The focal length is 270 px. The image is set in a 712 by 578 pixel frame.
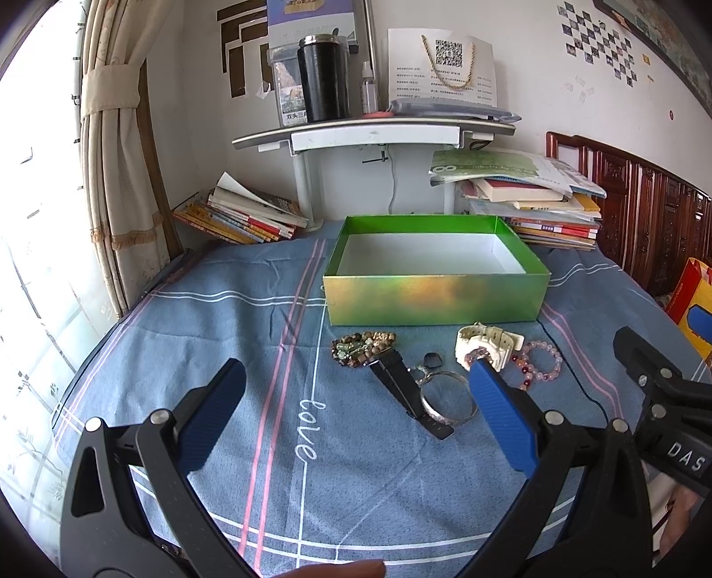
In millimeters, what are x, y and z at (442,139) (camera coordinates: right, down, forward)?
(127, -208, 345)

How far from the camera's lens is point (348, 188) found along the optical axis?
680mm

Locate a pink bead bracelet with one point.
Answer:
(543, 361)

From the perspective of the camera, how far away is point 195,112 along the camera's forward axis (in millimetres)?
547

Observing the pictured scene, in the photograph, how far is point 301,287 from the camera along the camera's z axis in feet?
1.399

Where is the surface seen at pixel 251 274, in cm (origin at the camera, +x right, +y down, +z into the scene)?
(-19.1, -1.4, 47.8)

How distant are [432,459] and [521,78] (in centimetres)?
84.8

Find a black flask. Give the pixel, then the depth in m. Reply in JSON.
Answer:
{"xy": [323, 80], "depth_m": 0.344}

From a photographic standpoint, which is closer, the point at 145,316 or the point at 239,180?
the point at 145,316

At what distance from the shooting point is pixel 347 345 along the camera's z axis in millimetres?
296

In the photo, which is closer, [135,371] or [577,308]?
[135,371]

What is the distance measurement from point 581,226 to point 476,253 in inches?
10.34

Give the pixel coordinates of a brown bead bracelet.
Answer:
[362,347]

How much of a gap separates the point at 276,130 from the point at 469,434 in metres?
0.455

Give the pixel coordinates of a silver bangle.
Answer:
(447,399)

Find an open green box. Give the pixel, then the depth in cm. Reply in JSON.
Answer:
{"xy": [433, 299], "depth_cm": 30.6}

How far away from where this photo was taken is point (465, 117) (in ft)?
1.138

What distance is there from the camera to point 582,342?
0.259m

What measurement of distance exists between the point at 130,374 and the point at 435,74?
29.15 inches

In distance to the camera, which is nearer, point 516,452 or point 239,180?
point 516,452

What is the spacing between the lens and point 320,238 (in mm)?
556

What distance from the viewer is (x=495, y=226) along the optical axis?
447mm

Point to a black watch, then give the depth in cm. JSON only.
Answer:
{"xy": [400, 387], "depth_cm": 23.6}
